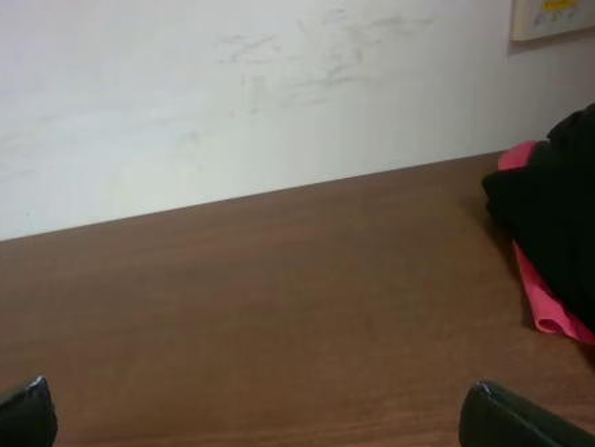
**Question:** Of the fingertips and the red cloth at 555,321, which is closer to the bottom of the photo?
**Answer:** The fingertips are closer to the bottom edge than the red cloth at 555,321.

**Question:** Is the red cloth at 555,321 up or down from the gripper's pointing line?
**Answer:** For pointing at the red cloth at 555,321, the required vertical shift in the tool frame is down.

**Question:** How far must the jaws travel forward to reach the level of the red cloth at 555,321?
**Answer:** Still 18.7 centimetres.

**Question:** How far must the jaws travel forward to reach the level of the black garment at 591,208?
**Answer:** Still 27.8 centimetres.

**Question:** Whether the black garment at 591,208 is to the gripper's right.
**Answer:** yep

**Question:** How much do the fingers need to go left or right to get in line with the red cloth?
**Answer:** Close to 21.2 centimetres right.

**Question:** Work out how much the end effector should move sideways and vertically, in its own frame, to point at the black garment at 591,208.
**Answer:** Move the gripper 28.4 centimetres right and 5.7 centimetres down.

